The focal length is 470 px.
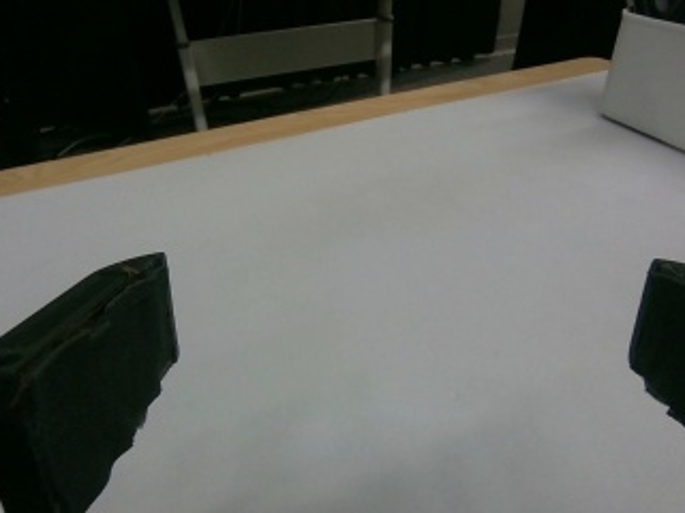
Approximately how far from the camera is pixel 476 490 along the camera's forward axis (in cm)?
17.9

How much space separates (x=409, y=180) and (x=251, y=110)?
1.86 metres

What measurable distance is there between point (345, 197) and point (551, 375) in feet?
0.62

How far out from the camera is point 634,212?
1.061 feet

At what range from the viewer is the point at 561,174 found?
14.49 inches

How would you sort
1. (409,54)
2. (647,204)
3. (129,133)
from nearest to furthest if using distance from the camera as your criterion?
(647,204), (129,133), (409,54)

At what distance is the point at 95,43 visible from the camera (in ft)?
4.83

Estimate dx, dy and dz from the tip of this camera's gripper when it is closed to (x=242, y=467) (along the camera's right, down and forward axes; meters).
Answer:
(-0.054, 0.078, 0.077)

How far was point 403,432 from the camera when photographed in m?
0.20

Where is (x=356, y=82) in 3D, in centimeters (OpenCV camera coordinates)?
(6.9, -84.2, 224.3)

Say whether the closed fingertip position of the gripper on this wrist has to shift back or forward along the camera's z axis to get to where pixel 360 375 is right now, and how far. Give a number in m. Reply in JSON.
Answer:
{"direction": "forward", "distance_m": 0.110}

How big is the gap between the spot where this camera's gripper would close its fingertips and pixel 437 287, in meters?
0.16

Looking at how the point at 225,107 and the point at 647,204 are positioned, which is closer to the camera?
the point at 647,204

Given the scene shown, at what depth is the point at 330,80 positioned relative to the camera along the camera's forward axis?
2.22m

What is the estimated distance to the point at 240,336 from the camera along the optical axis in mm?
244

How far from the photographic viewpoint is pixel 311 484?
184 millimetres

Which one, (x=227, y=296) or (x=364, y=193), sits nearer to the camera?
(x=227, y=296)

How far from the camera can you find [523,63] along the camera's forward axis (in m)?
1.51

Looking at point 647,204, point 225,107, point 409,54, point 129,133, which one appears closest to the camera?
point 647,204

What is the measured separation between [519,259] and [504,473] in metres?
0.14

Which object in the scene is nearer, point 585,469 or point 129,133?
point 585,469

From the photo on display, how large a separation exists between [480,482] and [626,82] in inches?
15.70

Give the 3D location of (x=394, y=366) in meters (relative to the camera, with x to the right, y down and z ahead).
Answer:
(0.026, 0.054, 0.226)

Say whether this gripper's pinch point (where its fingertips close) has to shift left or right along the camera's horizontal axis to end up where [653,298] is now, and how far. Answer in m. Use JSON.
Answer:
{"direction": "right", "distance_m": 0.043}

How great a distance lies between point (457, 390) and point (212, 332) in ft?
0.42

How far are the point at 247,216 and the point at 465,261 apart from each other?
152 millimetres

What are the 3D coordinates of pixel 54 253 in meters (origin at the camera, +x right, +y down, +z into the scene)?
(-0.183, -0.002, 0.301)
